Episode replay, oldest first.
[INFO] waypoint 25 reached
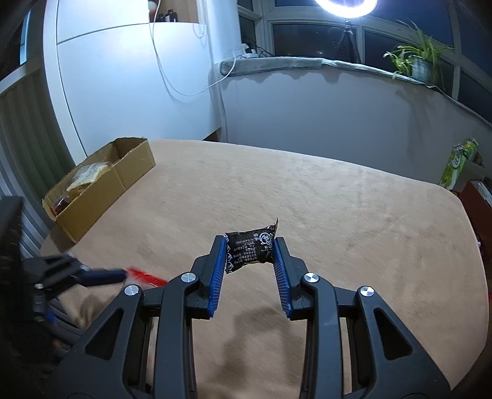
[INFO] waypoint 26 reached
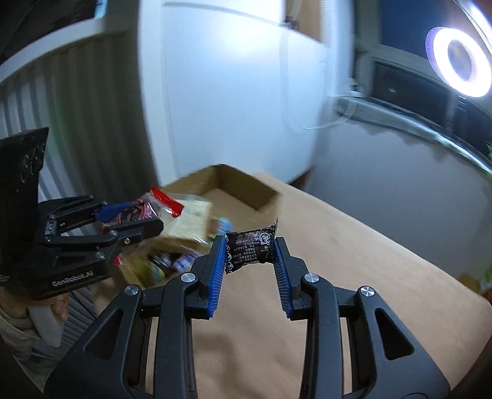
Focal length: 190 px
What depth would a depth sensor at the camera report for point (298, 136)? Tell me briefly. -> It's 600mm away.
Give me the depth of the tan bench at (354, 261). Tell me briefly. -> It's 258mm away.
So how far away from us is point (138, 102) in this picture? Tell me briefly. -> Looks like 227mm.
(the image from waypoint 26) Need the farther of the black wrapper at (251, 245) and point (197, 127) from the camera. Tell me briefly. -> Point (197, 127) is further away.
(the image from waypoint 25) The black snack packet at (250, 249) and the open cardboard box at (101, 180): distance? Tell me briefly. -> About 289mm.
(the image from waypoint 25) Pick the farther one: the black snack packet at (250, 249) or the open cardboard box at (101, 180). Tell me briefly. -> the open cardboard box
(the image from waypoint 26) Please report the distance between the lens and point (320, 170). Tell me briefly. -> Approximately 796mm.
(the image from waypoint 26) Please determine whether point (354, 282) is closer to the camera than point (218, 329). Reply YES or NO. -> NO
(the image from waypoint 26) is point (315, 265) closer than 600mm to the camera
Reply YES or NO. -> YES
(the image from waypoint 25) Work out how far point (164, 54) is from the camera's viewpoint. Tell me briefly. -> It's 454mm away.
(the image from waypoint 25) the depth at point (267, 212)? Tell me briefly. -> 249mm.
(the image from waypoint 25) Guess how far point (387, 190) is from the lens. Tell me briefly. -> It's roughly 255mm from the lens.
